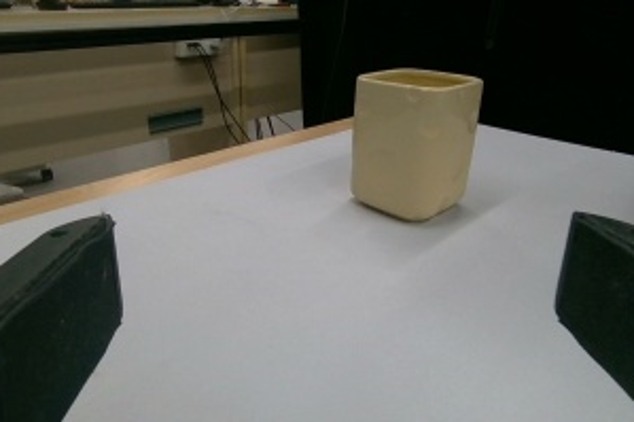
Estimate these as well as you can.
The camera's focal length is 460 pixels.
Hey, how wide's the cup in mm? The cup is approximately 98 mm in width.
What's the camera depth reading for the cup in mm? The cup lies at roughly 334 mm from the camera.
